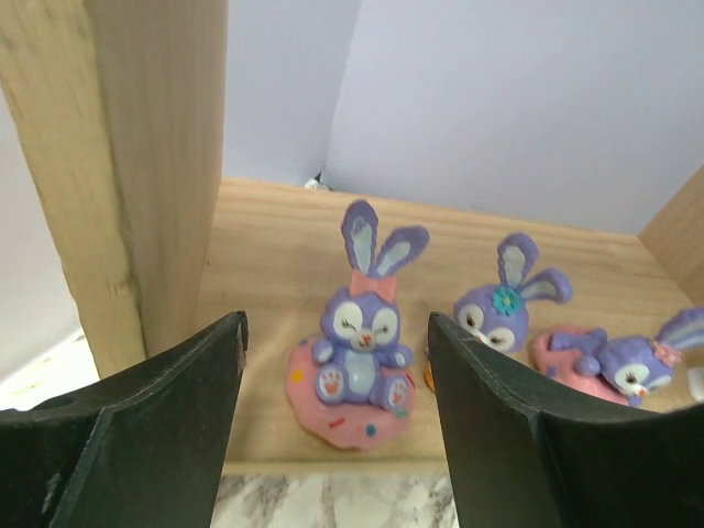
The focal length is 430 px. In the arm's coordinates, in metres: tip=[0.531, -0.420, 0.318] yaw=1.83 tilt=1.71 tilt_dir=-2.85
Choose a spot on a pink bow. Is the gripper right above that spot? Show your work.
Pink bow: pixel (360, 283)
Spot straight below the gripper: (312, 402)
Offset right in the image ≈ 0.013 m
Offset up in the image ≈ 0.040 m
Image right, in the arm's axes = (cos(yaw), sin(yaw)) = (cos(1.83), sin(1.83)) = (-0.256, 0.967)
Image up, in the arm's axes = (-sin(yaw), cos(yaw)) = (-0.967, -0.256)
Move = offset right × image right + offset up × image up = 0.013 × (-0.256, 0.967) + 0.040 × (-0.967, -0.256) = (-0.042, 0.002) m
New position = tip + move = (0.531, -0.420) + (-0.042, 0.002) = (0.489, -0.418) m
Length of the move = √((-0.042)² + 0.002²) = 0.042 m
Lined up (within 0.02 m)? 0.042 ≥ 0.02, so no
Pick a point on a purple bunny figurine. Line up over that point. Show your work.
Purple bunny figurine: pixel (492, 310)
Spot straight below the gripper: (312, 402)
Offset right in the image ≈ 0.078 m
Offset up in the image ≈ 0.039 m
Image right, in the arm's axes = (cos(yaw), sin(yaw)) = (cos(1.83), sin(1.83)) = (-0.256, 0.967)
Image up, in the arm's axes = (-sin(yaw), cos(yaw)) = (-0.967, -0.256)
Move = offset right × image right + offset up × image up = 0.078 × (-0.256, 0.967) + 0.039 × (-0.967, -0.256) = (-0.058, 0.065) m
New position = tip + move = (0.531, -0.420) + (-0.058, 0.065) = (0.473, -0.355) m
Length of the move = √((-0.058)² + 0.065²) = 0.087 m
Lined up already (within 0.02 m)? 0.087 ≥ 0.02, so no
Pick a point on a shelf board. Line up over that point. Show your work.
Shelf board: pixel (277, 264)
Spot straight below the gripper: (312, 402)
Offset right in the image ≈ -0.026 m
Offset up in the image ≈ 0.099 m
Image right, in the arm's axes = (cos(yaw), sin(yaw)) = (cos(1.83), sin(1.83)) = (-0.256, 0.967)
Image up, in the arm's axes = (-sin(yaw), cos(yaw)) = (-0.967, -0.256)
Move = offset right × image right + offset up × image up = -0.026 × (-0.256, 0.967) + 0.099 × (-0.967, -0.256) = (-0.089, -0.050) m
New position = tip + move = (0.531, -0.420) + (-0.089, -0.050) = (0.442, -0.470) m
Length of the move = √((-0.089)² + (-0.050)²) = 0.102 m
Lined up already (within 0.02 m)? 0.102 ≥ 0.02, so no
